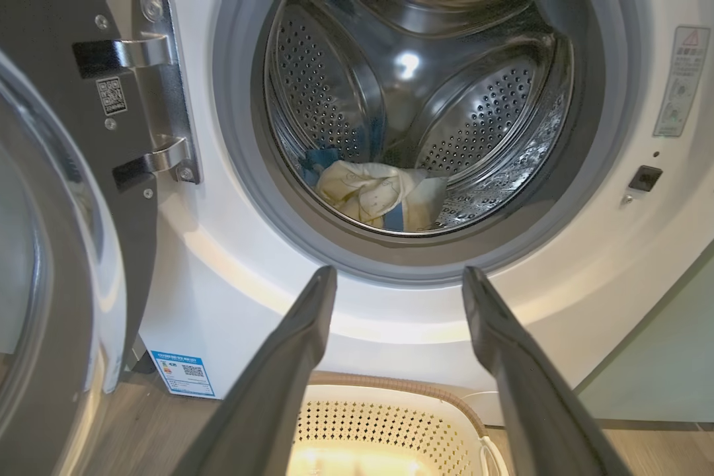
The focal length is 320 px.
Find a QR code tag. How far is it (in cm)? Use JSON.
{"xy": [109, 88], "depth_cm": 18.3}
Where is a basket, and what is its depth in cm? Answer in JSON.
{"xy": [385, 432], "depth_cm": 47.4}
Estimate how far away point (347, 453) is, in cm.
47.6
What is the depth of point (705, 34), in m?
0.205
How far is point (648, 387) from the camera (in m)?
0.449
